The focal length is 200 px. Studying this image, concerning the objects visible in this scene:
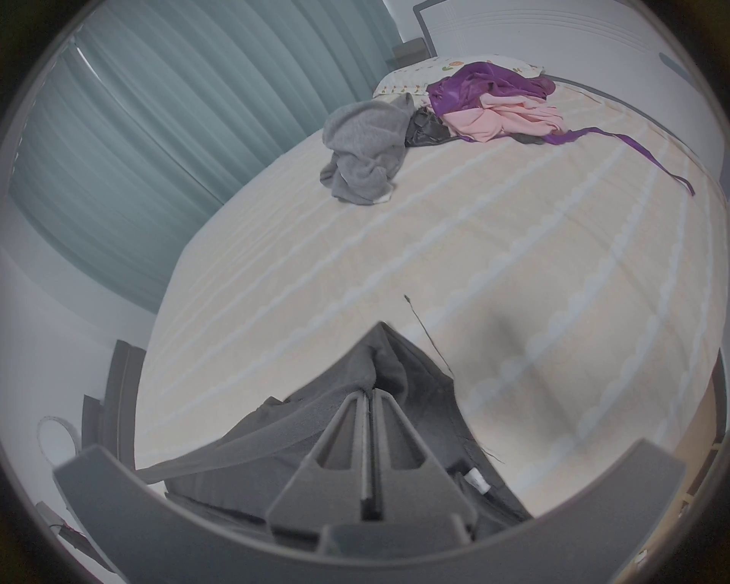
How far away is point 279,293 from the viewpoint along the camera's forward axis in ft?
0.926

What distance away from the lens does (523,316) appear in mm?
138

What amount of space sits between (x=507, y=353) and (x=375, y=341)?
11.2 cm

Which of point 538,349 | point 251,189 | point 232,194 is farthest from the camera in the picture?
point 232,194

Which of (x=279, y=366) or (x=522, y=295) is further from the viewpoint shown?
(x=279, y=366)

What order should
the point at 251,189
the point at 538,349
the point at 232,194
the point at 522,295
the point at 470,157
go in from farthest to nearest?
the point at 232,194 > the point at 251,189 > the point at 470,157 > the point at 522,295 > the point at 538,349

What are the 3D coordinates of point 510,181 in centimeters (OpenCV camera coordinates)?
(19.3, -14.6, 20.2)

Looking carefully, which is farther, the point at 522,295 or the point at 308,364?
the point at 308,364

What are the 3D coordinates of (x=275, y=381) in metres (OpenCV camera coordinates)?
(-0.106, 0.106, 0.211)

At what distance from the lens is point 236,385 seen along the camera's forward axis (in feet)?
0.771

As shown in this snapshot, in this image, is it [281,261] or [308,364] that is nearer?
[308,364]

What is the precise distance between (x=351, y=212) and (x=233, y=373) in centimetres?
30.8

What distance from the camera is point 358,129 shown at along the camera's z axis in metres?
0.263

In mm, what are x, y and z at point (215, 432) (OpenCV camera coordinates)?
(-225, 209, 212)

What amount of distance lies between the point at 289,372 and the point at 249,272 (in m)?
0.244

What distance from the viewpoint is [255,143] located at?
992 mm

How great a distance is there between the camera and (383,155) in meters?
0.279

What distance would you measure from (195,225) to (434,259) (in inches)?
69.79

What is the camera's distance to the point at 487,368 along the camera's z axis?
0.440ft

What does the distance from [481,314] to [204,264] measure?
758 mm

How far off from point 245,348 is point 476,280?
31.0 centimetres

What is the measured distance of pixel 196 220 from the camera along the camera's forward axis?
117.1 centimetres

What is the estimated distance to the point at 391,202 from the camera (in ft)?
0.894
